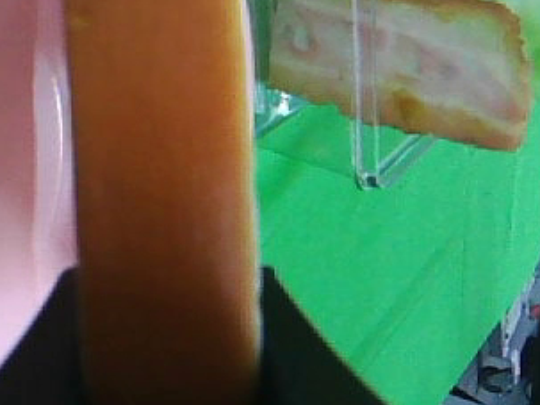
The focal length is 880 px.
(1) camera to the surface at <469, 277> distance pls
(in inches)
Solution: 22.0 inches
(2) Is the surface at <343, 75> set back farther from the camera than the surface at <13, 361>?
Solution: Yes
(3) Depth-wise, the surface at <494, 352> or the surface at <171, 81>: which comes first?
Solution: The surface at <171, 81>
(4) How far apart, point to point, are the surface at <13, 361> and the surface at <171, 81> in inches?
Solution: 1.3 inches
(5) Camera distance of the surface at <512, 20> in inches?
Solution: 9.1 inches
(6) In this picture, how far from the camera is the surface at <421, 198> in inches?
Solution: 18.3 inches
(7) Estimate the distance that separates the surface at <469, 277> and the surface at <494, 352>. (in inches)
Solution: 118.7 inches
